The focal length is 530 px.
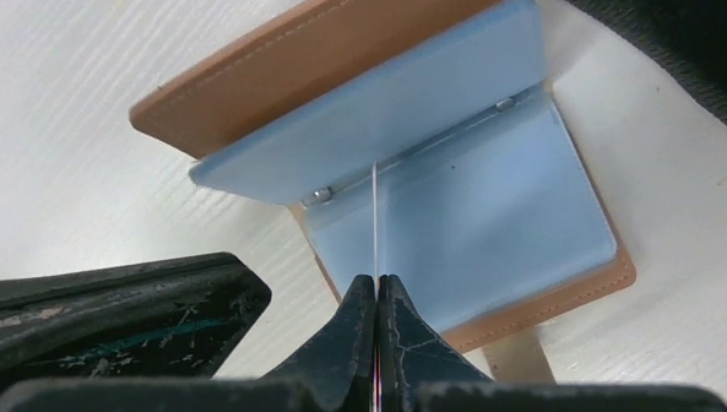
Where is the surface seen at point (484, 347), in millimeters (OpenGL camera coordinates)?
(46, -54, -197)

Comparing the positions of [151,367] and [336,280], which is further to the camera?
[336,280]

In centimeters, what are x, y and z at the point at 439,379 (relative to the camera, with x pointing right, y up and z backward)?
(1.1, -2.5, -7.6)

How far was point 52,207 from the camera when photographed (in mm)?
226

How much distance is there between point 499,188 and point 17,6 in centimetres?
19.8

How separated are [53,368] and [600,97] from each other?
0.562ft

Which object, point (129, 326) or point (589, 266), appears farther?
point (589, 266)

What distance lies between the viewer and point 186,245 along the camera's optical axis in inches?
8.54

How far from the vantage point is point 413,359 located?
85 mm

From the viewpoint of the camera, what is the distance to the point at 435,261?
18.3cm

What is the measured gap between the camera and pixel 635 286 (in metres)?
0.185

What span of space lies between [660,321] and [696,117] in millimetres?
73

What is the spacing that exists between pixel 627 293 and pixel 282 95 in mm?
139

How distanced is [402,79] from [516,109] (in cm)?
5.2

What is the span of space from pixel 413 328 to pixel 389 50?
0.070 metres

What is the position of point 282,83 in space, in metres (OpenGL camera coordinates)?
(-0.020, 0.031, -0.135)

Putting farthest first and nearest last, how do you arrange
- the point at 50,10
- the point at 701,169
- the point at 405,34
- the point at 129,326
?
the point at 50,10 > the point at 701,169 > the point at 405,34 > the point at 129,326

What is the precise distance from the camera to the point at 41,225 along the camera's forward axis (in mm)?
228

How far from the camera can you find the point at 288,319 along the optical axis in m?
0.214

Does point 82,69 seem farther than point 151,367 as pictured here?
Yes

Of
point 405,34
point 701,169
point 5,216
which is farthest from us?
point 5,216

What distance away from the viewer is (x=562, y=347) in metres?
0.194

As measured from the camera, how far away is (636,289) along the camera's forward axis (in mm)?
186
